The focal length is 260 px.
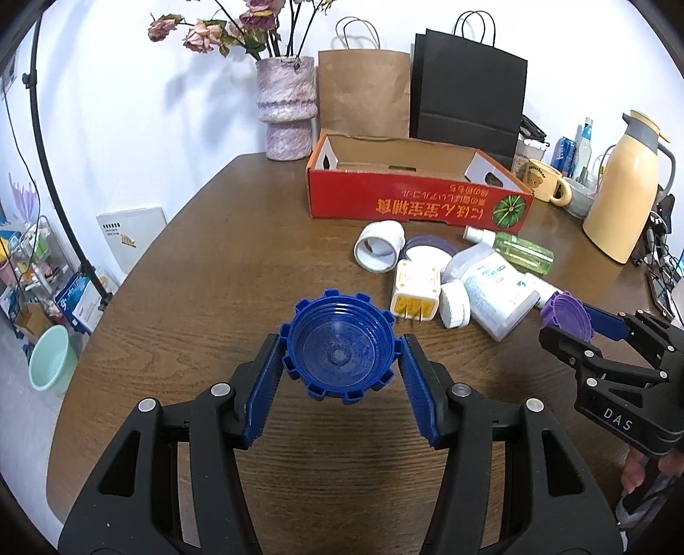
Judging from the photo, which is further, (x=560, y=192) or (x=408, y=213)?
(x=560, y=192)

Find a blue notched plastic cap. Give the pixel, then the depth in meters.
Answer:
(339,351), 0.118 meters

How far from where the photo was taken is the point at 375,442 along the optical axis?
145 mm

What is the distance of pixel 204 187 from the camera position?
448mm

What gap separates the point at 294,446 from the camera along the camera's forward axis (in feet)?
0.466

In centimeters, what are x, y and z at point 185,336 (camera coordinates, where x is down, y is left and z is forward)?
(5.9, 13.9, 20.2)

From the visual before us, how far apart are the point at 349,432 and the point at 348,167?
47.1 cm

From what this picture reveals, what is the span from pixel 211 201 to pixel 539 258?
49.8 centimetres

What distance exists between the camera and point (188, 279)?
25.6cm

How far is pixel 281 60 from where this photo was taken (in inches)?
14.62

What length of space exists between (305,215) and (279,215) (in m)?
0.036

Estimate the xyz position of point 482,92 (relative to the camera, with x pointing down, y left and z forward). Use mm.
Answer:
(-380, -302, 404)

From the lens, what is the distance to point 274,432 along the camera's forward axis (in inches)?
5.86

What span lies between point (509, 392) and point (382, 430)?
0.110 m

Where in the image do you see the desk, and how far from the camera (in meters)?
[170, 273], 0.263 meters

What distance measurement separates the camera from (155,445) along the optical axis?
44mm

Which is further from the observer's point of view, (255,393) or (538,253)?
(538,253)

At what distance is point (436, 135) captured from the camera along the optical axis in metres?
0.483

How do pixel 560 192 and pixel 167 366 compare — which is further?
pixel 560 192
